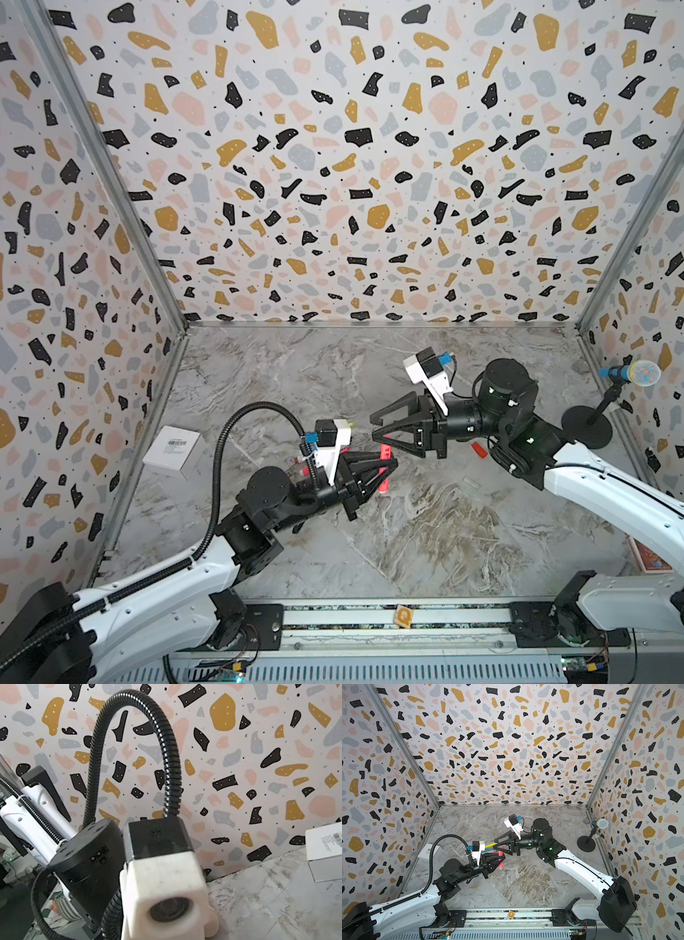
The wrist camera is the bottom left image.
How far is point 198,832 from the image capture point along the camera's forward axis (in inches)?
28.58

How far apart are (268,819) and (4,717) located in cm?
60.3

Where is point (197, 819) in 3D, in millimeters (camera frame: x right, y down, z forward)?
(64, 18, 712)

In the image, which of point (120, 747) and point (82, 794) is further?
point (82, 794)

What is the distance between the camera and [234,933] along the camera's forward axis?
1.762 feet

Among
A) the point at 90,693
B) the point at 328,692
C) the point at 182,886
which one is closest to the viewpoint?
the point at 182,886

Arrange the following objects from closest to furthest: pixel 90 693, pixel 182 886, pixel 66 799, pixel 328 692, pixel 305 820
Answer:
pixel 182 886
pixel 328 692
pixel 90 693
pixel 305 820
pixel 66 799

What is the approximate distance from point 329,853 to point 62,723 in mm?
570

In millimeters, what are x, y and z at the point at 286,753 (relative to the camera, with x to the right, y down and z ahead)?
(242, -112, 628)

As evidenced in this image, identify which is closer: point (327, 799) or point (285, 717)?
point (285, 717)

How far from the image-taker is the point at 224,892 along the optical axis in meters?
0.64

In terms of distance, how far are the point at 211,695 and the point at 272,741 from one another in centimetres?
15.1

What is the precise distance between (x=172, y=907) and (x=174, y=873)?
0.61 inches

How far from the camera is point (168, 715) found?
2.057ft

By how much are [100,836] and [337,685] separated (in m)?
0.56

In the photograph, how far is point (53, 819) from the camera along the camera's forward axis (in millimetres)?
376

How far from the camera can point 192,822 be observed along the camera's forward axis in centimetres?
71.8

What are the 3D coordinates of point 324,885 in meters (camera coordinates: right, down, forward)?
(0.275, 0.123, 0.523)

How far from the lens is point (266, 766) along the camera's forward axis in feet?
2.12

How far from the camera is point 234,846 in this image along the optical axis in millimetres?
729

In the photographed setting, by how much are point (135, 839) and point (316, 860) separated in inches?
18.44

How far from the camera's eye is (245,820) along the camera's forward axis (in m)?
0.70

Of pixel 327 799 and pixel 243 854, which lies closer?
pixel 327 799
